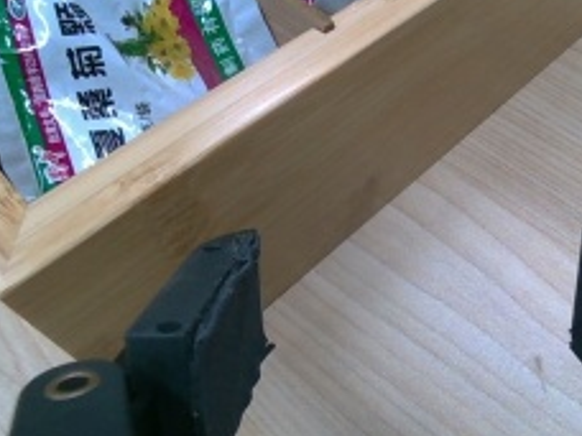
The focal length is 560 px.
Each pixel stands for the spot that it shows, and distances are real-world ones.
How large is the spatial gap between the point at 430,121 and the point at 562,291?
6.7cm

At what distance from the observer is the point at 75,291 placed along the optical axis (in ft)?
0.339

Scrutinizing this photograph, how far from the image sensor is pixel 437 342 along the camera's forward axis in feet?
0.511

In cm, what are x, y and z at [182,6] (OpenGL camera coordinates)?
(-2.5, 5.1, -13.8)

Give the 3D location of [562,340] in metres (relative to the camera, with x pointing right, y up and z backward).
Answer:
(0.080, -0.036, -0.152)

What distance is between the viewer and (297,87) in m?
0.111

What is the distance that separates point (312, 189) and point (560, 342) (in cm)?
8.5

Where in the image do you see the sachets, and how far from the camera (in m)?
[85, 62], 0.127 m

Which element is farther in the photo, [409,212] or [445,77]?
[409,212]

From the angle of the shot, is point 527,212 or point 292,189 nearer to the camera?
point 292,189

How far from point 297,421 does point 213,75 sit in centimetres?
9.3

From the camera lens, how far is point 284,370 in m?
0.156

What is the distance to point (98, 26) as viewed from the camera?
13.2 centimetres

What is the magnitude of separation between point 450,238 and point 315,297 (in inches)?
1.87

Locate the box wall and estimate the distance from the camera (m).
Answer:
(343, 138), 0.135 m

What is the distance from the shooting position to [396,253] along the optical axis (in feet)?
0.566

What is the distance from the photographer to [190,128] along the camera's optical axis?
0.351 ft

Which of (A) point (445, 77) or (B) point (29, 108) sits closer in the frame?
(B) point (29, 108)

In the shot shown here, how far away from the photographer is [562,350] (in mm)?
150
